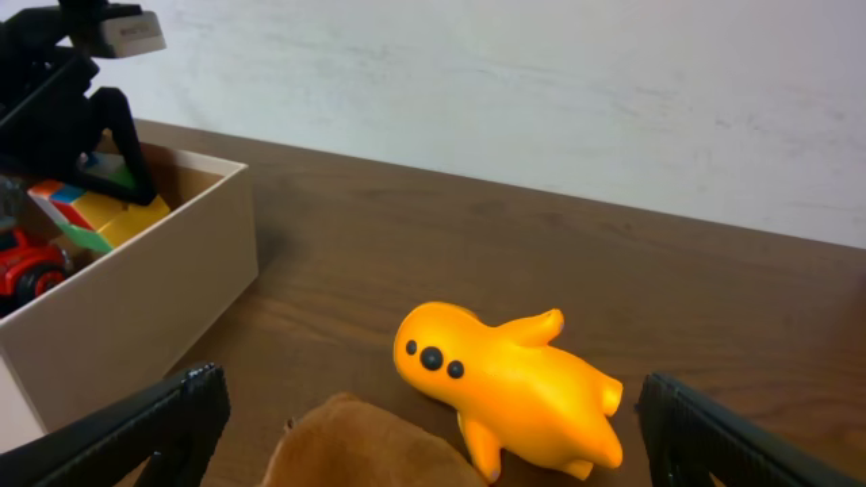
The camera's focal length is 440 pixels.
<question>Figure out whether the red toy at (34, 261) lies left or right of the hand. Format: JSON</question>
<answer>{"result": "left"}</answer>
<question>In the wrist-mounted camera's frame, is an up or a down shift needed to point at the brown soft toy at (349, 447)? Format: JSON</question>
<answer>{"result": "down"}</answer>
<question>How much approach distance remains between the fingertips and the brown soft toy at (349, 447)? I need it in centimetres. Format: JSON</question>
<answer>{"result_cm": 6.7}</answer>
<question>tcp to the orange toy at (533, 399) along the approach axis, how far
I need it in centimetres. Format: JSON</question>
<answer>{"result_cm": 10.7}</answer>
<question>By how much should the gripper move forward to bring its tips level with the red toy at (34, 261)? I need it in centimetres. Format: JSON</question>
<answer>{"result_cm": 19.6}</answer>
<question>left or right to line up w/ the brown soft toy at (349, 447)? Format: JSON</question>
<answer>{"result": "left"}</answer>
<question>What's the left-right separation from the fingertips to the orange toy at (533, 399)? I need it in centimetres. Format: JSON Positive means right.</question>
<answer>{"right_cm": 5.6}</answer>
